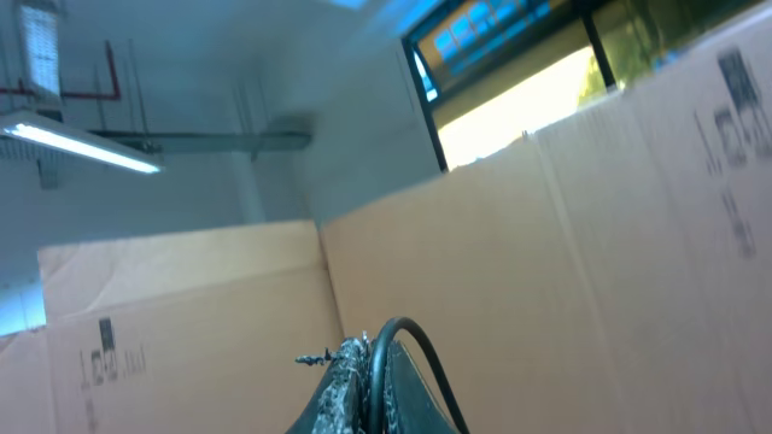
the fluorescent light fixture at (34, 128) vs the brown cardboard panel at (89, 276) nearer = brown cardboard panel
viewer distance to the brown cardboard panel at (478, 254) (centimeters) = 72
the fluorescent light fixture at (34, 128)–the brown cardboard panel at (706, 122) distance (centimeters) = 319
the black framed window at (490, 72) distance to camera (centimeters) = 252
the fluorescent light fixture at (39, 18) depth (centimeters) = 221
